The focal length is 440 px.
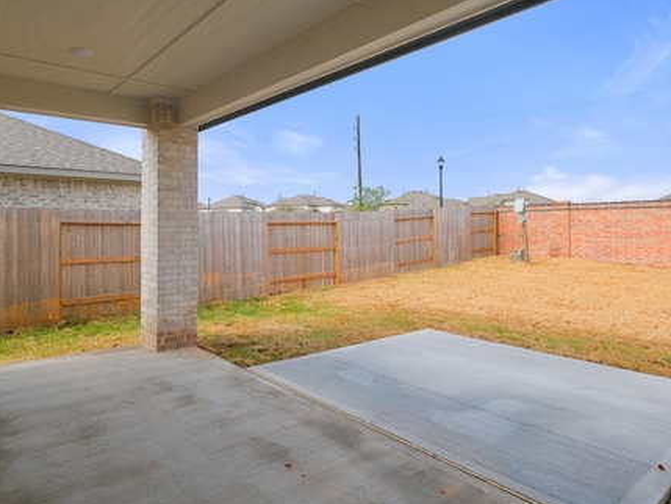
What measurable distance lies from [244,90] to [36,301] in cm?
472

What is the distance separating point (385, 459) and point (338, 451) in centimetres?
29

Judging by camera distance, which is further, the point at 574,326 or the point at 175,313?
the point at 574,326

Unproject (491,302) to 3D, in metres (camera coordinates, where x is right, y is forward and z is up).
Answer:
(2.97, 9.27, -0.97)

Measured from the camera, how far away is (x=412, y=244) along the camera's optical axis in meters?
13.4

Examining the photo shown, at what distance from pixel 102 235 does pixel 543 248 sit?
13.5 metres

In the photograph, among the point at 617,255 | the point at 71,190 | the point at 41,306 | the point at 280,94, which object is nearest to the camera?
the point at 280,94

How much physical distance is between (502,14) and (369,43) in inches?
30.5

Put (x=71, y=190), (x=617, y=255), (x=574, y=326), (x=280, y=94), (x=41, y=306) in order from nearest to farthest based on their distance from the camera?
(x=280, y=94)
(x=41, y=306)
(x=574, y=326)
(x=71, y=190)
(x=617, y=255)

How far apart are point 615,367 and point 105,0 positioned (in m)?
5.82

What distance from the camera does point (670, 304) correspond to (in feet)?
30.0

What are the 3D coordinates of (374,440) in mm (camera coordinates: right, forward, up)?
(238, 3118, -1260)

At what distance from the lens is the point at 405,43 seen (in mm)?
3025

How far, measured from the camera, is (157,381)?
4031 mm

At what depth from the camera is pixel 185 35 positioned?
3215 millimetres

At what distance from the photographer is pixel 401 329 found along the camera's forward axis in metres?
6.81

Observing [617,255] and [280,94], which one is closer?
[280,94]

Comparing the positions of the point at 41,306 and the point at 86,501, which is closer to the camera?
the point at 86,501

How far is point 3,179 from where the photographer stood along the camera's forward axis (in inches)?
307

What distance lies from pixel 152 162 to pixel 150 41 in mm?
1924

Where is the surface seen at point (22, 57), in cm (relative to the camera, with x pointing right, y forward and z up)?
(-269, 340, 168)

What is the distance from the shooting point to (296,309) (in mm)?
8185

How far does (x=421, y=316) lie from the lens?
788 centimetres
